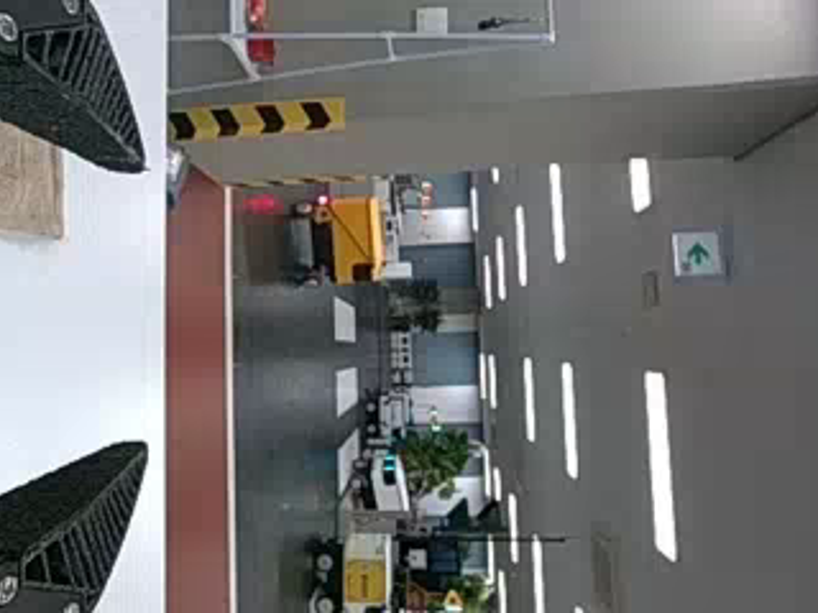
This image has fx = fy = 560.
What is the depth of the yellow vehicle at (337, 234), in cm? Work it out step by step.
Physical span ≈ 72.9 cm
Endpoints: (335, 201), (342, 285)
Span in pixels = √((342 - 335)² + (285 - 201)²) = 84 px
Distance from the camera = focal length · physical span / span in pixels = 560 · 72.9 / 84 = 486.0 cm
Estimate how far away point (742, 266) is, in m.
2.790
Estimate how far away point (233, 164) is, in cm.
271.1
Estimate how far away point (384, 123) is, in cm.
228.5
